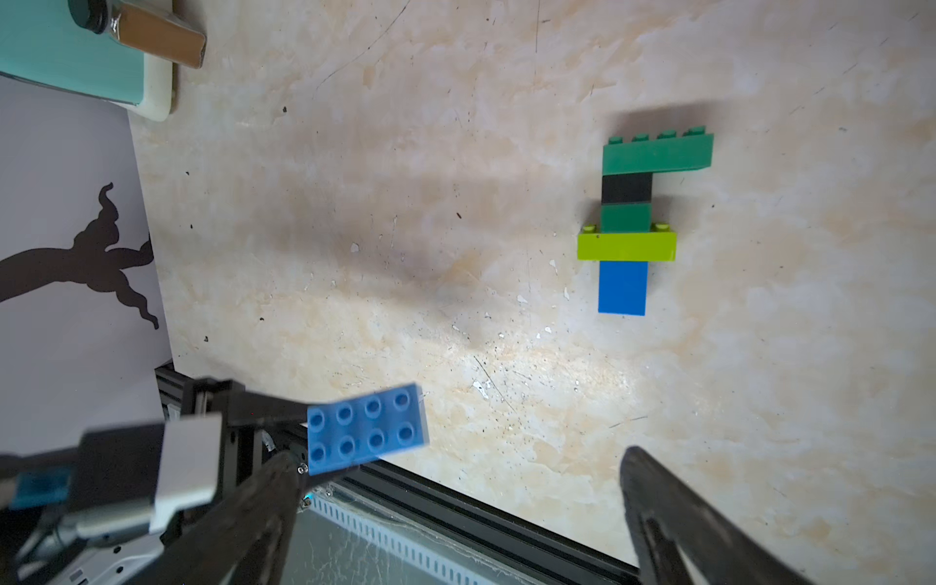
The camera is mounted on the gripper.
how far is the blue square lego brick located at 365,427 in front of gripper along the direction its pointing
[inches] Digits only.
2.6

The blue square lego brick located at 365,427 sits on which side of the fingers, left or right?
left

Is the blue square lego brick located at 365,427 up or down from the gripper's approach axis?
down

